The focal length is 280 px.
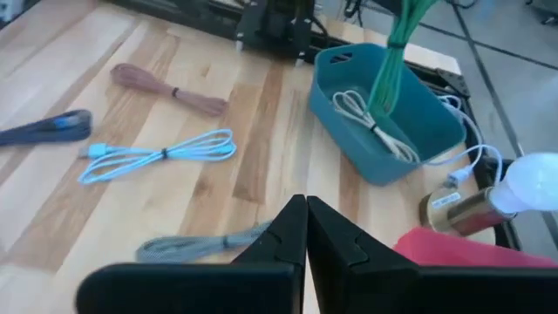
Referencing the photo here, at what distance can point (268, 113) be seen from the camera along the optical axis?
1.356 feet

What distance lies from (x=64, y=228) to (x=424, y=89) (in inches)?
18.38

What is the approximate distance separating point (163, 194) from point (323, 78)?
283mm

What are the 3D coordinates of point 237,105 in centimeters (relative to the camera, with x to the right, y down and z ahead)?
(-6.0, -7.6, 40.9)

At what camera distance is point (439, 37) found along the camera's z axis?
274.4 centimetres

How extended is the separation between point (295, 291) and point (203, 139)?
341 millimetres

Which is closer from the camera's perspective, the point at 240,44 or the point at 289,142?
the point at 289,142

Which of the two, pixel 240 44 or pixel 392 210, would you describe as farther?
pixel 240 44

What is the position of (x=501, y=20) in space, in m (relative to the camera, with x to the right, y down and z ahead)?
(2.607, -1.613, 3.304)

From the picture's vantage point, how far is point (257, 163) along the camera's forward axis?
0.362 metres

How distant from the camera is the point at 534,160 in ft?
0.892

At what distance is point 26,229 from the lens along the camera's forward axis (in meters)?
0.262

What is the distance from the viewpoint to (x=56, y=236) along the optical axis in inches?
10.43

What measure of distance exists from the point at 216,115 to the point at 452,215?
1.088 feet

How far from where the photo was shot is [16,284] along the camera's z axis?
0.239 metres

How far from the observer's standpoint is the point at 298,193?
35.3cm

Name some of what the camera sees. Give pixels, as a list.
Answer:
- grey woven cable (204,244)
- thin white cable (371,122)
- light blue braided cable (160,156)

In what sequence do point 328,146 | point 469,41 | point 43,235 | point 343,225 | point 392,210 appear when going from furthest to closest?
point 469,41
point 328,146
point 392,210
point 43,235
point 343,225
